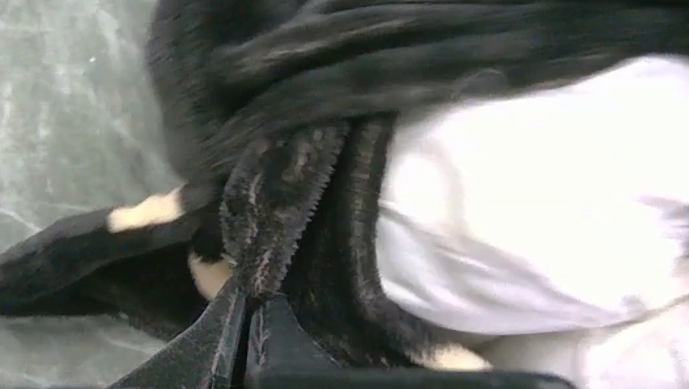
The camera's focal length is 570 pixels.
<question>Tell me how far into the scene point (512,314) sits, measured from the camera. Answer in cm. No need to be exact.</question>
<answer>Somewhere near 17cm.</answer>
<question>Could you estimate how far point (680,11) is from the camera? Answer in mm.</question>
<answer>Roughly 158mm.</answer>
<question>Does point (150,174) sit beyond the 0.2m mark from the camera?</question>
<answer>yes</answer>
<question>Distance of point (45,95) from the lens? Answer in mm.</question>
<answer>The depth is 288mm.</answer>
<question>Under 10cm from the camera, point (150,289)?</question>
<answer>no</answer>
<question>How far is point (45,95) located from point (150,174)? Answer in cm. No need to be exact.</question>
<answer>About 7cm, straight-line.</answer>
